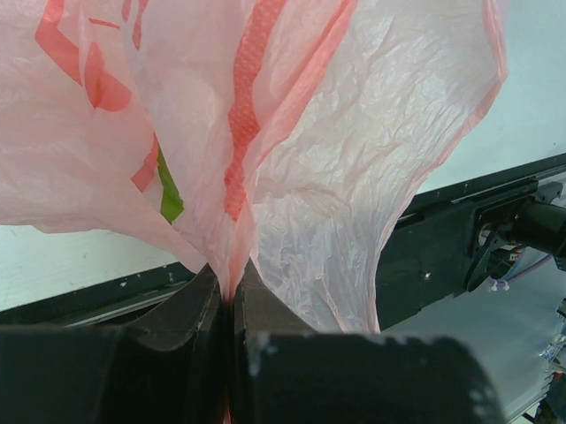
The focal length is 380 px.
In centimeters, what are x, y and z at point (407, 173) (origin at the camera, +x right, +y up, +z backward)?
(11.3, 3.5, -36.3)

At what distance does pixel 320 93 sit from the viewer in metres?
0.296

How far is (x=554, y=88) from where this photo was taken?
1.685 feet

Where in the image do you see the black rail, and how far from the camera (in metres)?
[474, 230], 0.513 metres

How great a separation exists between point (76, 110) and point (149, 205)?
75 millimetres

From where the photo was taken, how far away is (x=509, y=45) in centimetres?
43.5

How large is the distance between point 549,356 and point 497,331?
302 millimetres

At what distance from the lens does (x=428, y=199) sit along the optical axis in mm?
449

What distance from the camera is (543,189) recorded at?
574mm

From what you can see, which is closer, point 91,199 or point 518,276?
point 91,199

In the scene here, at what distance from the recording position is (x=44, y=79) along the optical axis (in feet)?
0.677

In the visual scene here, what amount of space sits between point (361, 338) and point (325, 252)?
0.308 metres

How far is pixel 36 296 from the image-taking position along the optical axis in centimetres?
24.2

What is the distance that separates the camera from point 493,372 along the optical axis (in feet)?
2.378

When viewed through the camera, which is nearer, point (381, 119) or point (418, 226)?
point (381, 119)

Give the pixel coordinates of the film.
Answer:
(315, 132)

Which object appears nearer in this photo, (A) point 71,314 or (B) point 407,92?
(A) point 71,314

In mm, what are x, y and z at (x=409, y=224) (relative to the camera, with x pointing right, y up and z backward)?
(139, -14, -438)

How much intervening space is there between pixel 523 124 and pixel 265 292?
1.699ft
